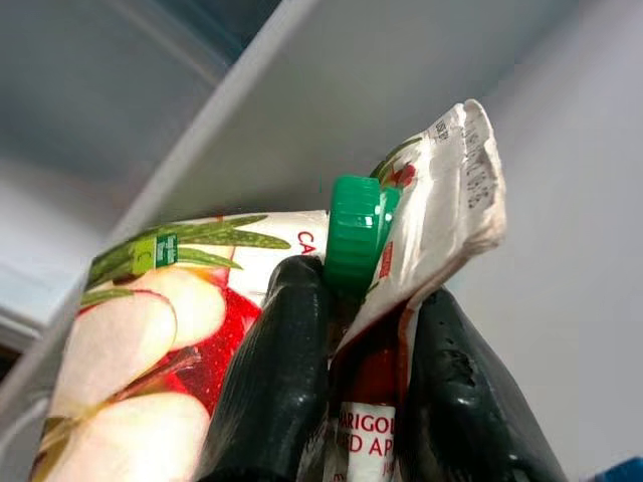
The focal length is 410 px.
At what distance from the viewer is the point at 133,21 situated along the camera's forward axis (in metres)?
0.327

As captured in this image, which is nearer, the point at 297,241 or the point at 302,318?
the point at 302,318

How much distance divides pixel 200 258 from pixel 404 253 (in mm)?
70

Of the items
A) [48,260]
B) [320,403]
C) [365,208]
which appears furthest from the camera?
[48,260]

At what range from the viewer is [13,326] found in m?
0.243

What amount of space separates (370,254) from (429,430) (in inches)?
1.20

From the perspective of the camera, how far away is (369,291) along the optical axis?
6.9 cm

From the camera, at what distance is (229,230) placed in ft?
0.390

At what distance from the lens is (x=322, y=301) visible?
2.77 inches

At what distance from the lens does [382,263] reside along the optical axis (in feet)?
0.231

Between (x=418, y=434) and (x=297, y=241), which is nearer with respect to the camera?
(x=418, y=434)

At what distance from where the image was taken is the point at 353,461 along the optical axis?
0.063m

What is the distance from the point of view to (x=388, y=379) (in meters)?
0.064

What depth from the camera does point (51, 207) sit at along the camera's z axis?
12.97 inches

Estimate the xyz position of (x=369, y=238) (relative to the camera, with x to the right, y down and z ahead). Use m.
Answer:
(0.009, 0.000, 0.075)

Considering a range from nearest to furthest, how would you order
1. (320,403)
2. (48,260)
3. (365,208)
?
1. (320,403)
2. (365,208)
3. (48,260)

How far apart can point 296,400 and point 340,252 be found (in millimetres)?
29

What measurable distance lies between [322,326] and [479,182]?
3.4cm

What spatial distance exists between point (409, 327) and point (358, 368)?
1.1 cm

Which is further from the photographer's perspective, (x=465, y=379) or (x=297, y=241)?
(x=297, y=241)

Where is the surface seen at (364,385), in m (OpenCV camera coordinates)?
(0.007, 0.024, 0.065)

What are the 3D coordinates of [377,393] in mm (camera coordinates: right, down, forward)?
(9, 25, 64)

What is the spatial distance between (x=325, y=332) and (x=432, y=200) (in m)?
0.029
